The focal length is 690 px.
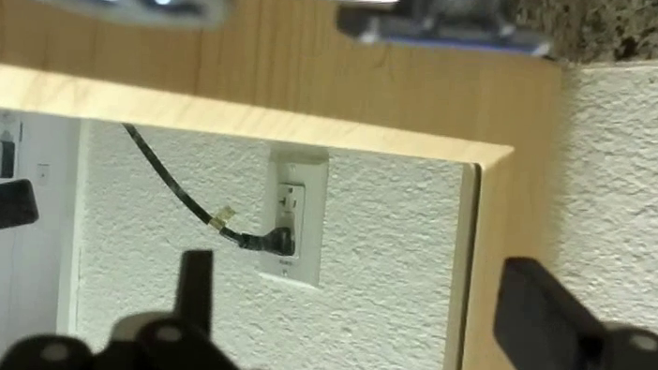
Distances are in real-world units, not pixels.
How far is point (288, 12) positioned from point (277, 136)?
46mm

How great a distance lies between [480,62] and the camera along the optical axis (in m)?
0.364

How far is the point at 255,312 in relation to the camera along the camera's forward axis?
0.640 metres

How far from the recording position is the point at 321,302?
594 millimetres

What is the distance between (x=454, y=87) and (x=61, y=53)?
21.2 cm

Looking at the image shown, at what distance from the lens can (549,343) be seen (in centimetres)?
14.6

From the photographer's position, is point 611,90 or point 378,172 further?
point 378,172

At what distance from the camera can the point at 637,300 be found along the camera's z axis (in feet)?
1.469

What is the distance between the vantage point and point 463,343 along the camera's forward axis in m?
0.418

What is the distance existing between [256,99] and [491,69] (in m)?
0.177

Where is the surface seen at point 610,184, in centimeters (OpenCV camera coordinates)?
(17.4, 0.0, 45.8)

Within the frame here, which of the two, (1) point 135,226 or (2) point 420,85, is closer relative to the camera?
(2) point 420,85

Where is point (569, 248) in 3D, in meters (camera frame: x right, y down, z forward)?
(0.154, 0.042, 0.471)

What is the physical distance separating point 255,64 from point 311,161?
36.6 cm

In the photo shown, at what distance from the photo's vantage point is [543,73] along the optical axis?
428 millimetres

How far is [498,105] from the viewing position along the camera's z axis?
384 millimetres

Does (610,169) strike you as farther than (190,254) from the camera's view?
Yes

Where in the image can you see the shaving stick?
(456, 37)
